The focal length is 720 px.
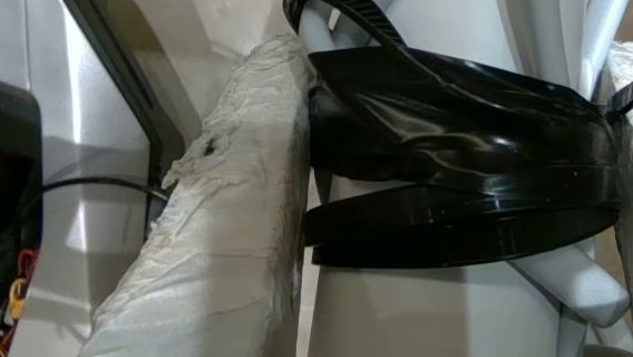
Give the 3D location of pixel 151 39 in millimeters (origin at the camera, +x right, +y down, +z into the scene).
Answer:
(-183, -156, 805)

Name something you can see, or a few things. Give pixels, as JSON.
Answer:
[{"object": "black strap", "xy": [458, 144]}]

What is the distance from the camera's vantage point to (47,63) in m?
0.573

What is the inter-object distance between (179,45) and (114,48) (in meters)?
0.193

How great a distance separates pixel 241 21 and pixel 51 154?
0.283 meters

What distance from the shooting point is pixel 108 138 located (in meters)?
0.602

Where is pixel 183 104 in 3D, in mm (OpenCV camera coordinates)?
(-149, -86, 828)

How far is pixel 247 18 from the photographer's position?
2.595 feet

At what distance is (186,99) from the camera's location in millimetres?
826

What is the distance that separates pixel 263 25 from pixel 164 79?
0.424 feet

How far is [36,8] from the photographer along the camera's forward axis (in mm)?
573

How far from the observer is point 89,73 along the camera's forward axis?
582mm

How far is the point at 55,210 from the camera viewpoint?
0.611m

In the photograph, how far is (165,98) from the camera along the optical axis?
2.702 feet
